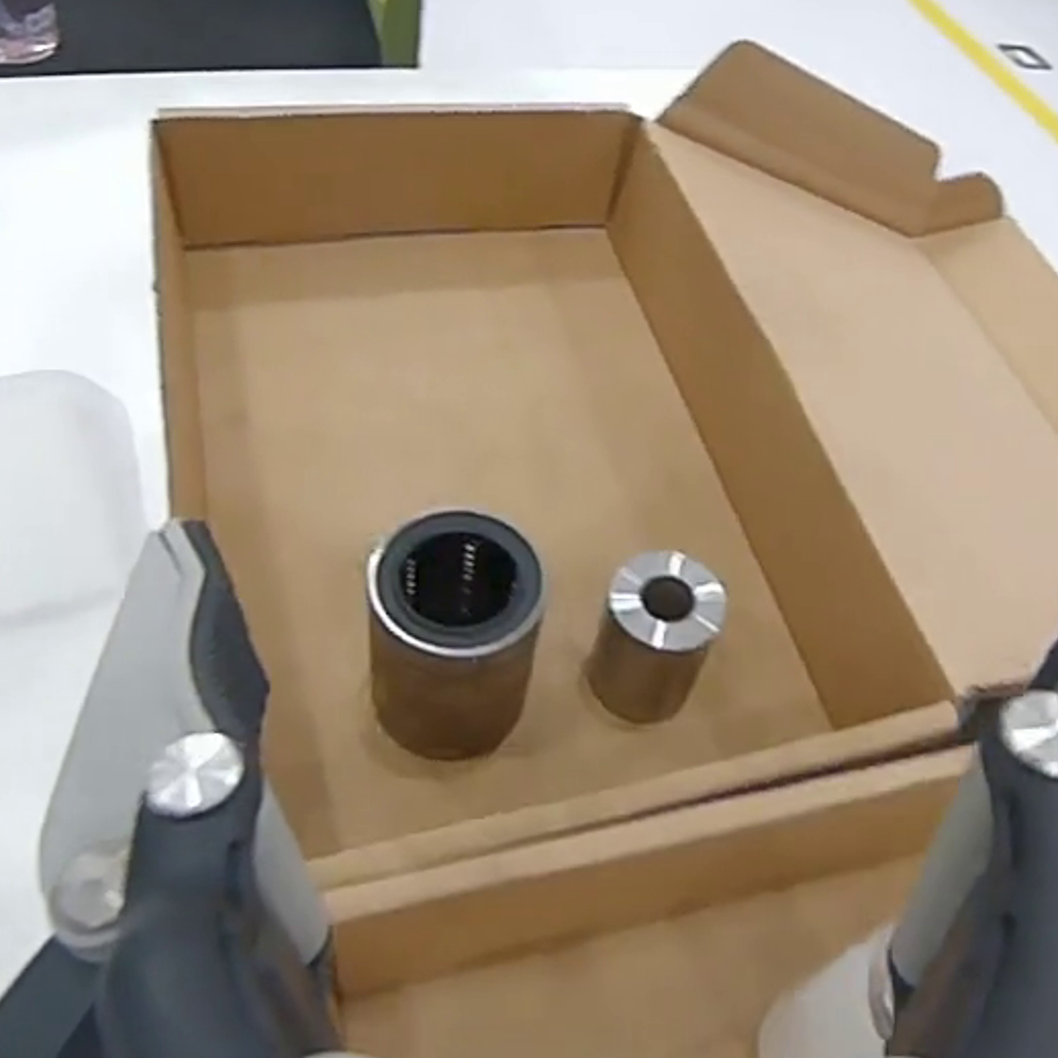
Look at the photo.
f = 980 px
Q: Considering true physical size, which is larger: the black-and-steel hollow cylindrical bearing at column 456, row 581 or the cylinder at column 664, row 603?
A: The black-and-steel hollow cylindrical bearing.
Q: In the photo, is the cylinder right or left of the black-and-steel hollow cylindrical bearing?
A: Right.
